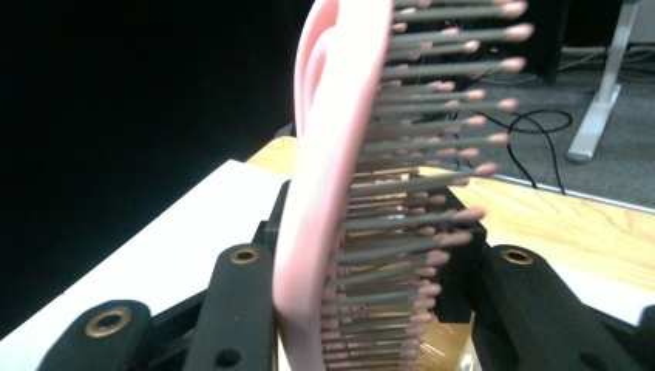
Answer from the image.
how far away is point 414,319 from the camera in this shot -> 7.7 centimetres
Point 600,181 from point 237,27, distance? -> 122.6 centimetres
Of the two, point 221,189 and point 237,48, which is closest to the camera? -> Point 221,189
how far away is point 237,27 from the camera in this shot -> 100.8 centimetres
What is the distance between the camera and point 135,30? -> 80.8 centimetres
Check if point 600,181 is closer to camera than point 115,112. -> No
